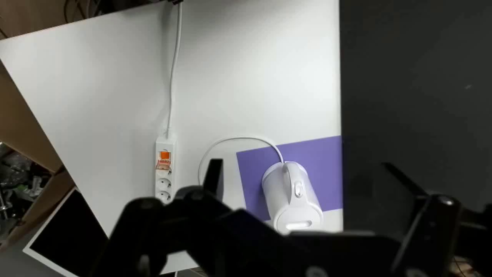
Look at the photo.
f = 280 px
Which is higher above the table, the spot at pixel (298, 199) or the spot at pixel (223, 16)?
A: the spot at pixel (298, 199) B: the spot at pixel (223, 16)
A: the spot at pixel (298, 199)
